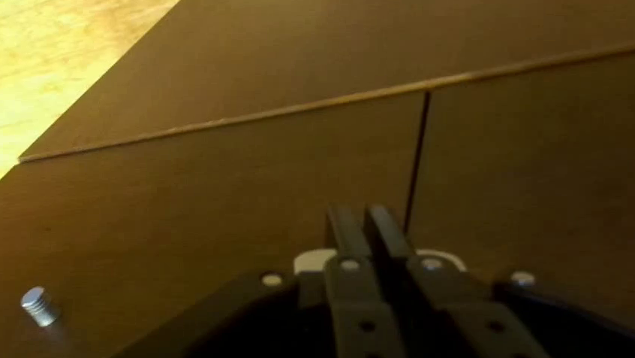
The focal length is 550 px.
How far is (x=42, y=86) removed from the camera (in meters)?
1.459

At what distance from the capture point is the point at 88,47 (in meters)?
1.336

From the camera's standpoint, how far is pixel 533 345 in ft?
0.319

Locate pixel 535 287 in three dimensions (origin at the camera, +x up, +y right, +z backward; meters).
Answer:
(-0.023, 0.046, -0.122)

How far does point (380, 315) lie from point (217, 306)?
0.033 meters

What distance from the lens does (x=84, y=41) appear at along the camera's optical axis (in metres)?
1.330

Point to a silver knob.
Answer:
[40, 306]

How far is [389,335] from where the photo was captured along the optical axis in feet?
0.319

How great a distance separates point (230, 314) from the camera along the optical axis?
0.107 m

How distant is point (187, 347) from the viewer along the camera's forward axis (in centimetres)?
9.7

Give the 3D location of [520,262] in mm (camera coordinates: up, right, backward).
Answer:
(-29, 70, -200)

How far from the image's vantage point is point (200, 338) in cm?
9.9
